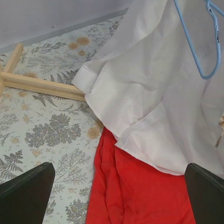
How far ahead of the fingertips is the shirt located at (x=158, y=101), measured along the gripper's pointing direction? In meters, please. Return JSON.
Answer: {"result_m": 0.351}
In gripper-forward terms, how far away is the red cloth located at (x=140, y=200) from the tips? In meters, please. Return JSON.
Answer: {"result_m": 0.128}
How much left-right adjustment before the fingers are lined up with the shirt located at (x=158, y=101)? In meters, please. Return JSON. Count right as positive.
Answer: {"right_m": 0.089}
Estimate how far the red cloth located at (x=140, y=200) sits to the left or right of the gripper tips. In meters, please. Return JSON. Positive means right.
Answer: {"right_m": 0.039}
